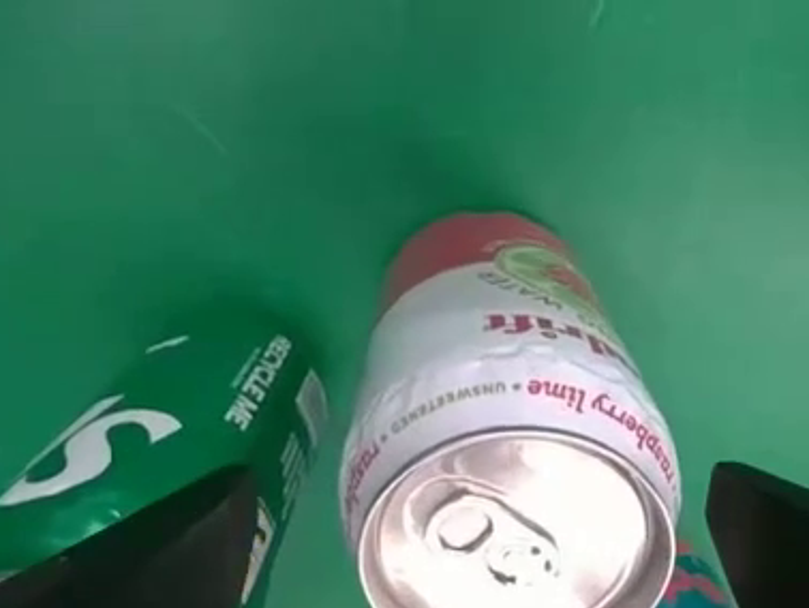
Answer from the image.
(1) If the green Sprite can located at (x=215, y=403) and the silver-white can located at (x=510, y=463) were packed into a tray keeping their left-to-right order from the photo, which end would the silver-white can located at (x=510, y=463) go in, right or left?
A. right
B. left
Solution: A.
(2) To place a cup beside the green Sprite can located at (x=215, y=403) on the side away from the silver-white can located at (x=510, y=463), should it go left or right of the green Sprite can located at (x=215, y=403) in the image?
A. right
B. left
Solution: B.
